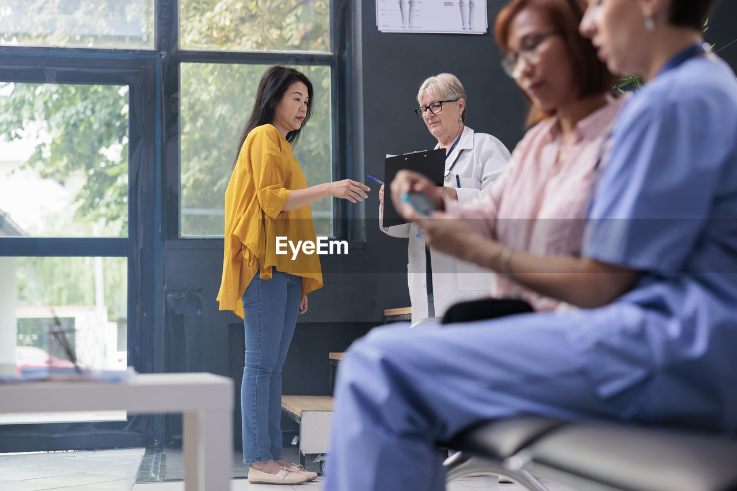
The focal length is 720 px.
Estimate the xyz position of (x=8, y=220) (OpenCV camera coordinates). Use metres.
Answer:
(-1.69, -0.12, 3.37)

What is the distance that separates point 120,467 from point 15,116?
1734 millimetres

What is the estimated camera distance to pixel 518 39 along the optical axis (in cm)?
110

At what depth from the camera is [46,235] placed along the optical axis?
340cm

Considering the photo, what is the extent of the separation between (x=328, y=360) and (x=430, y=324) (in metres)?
2.46

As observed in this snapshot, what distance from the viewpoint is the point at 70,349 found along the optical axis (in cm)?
118

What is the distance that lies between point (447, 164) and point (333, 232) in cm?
101

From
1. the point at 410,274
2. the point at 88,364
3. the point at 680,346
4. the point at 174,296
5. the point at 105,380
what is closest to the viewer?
the point at 680,346

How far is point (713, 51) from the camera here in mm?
3453

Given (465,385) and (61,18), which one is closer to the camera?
(465,385)

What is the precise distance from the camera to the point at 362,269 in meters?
3.38

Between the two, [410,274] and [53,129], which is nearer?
[410,274]

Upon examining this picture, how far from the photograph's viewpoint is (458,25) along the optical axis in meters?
3.57

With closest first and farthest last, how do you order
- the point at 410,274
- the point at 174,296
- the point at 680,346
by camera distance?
the point at 680,346 < the point at 410,274 < the point at 174,296

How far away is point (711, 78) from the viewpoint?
31.8 inches

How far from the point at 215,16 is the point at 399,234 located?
1624mm

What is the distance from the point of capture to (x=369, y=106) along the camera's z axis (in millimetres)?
3455

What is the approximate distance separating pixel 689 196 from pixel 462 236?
273mm

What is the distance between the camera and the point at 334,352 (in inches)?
133

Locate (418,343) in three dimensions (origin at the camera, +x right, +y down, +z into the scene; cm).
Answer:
(6, 11, 83)

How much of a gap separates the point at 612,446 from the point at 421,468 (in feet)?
0.68

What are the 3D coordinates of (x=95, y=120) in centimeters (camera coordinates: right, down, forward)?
(-132, -60, 346)

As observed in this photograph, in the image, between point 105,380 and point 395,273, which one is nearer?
point 105,380
